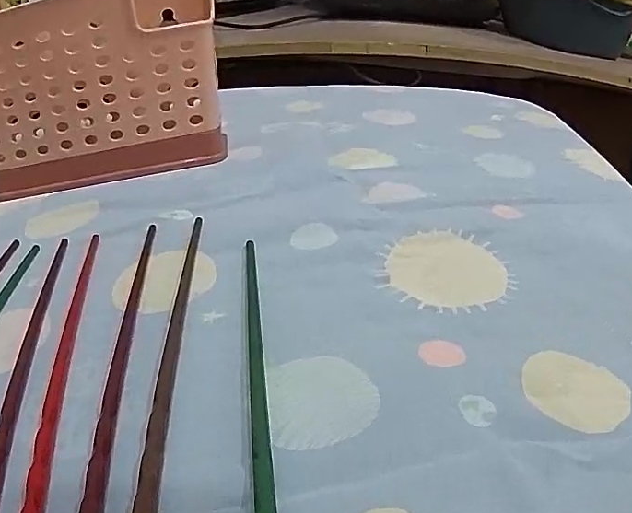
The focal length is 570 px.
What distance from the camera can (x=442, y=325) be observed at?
238 millimetres

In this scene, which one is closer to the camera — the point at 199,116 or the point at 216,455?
the point at 216,455

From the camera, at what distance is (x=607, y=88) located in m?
0.769

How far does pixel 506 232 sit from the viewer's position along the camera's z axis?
0.309 metres

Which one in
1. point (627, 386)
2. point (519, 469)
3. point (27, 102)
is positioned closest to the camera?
point (519, 469)

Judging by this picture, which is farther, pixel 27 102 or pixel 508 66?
pixel 508 66

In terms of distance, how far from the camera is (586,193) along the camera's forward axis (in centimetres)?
36.2

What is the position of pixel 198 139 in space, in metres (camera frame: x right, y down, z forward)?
(-0.082, -0.087, 0.403)

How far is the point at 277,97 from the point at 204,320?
0.360 meters

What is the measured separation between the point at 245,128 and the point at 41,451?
34.2 cm

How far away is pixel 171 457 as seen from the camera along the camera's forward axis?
0.596ft

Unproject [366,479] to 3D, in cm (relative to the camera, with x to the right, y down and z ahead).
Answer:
(1.6, 7.0, 17.1)

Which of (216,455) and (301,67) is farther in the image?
(301,67)

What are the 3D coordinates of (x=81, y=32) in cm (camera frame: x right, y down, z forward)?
(-15.0, -16.0, 34.3)

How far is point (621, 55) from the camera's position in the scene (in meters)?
0.789

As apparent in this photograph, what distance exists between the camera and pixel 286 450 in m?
0.183

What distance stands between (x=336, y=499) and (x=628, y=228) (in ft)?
0.875

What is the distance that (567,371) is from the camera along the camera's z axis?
0.698 ft

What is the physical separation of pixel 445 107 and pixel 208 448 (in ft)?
1.413

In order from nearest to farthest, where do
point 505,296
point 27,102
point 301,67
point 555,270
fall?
1. point 505,296
2. point 555,270
3. point 27,102
4. point 301,67

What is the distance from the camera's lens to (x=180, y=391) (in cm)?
20.8

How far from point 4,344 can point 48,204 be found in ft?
0.506

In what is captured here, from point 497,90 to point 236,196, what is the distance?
568mm
